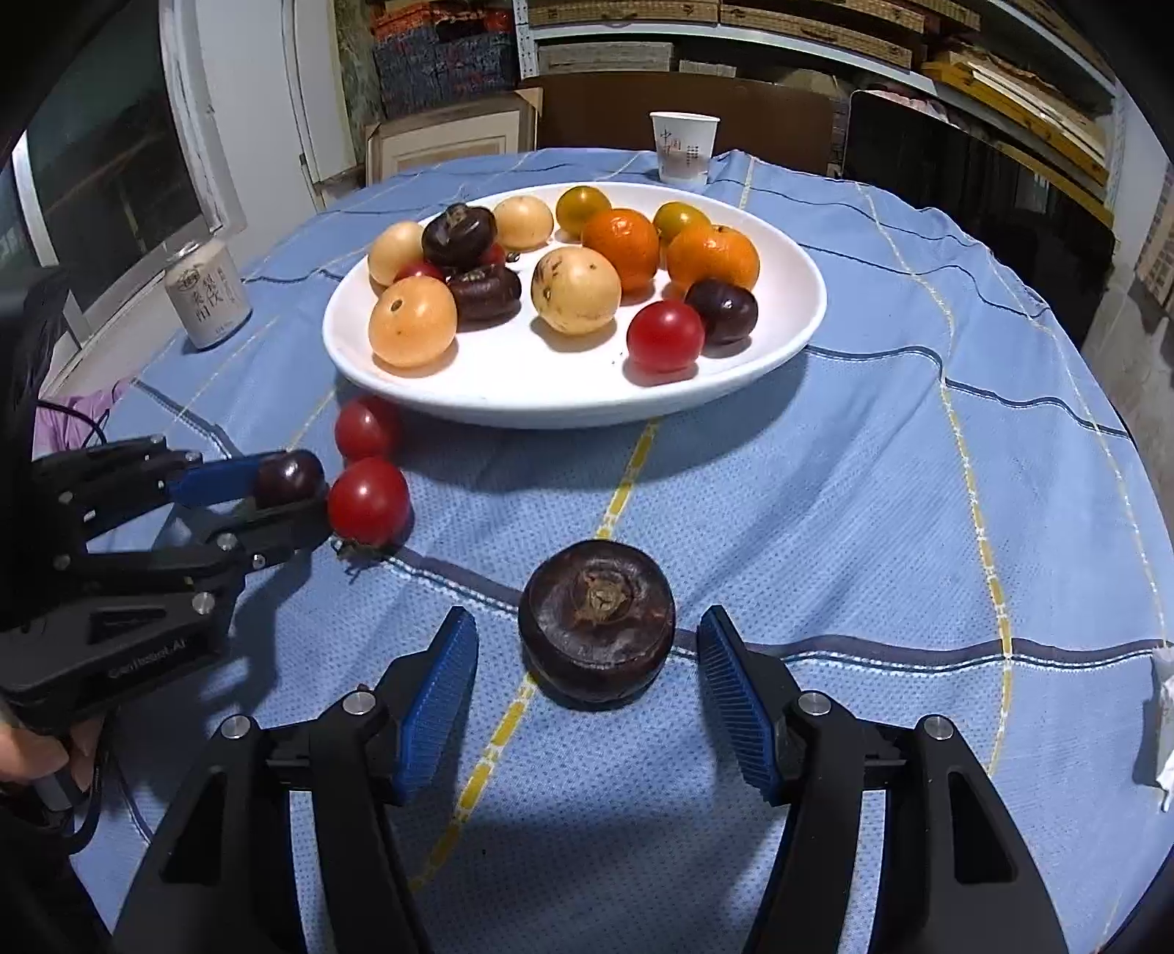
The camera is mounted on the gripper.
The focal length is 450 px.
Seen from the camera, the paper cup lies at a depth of 338 millimetres.
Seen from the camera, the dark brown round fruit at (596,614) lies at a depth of 107 millimetres.
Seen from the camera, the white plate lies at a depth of 184 millimetres.
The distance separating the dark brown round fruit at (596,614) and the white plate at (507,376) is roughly 117 millimetres.
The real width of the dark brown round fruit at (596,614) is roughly 38 millimetres.
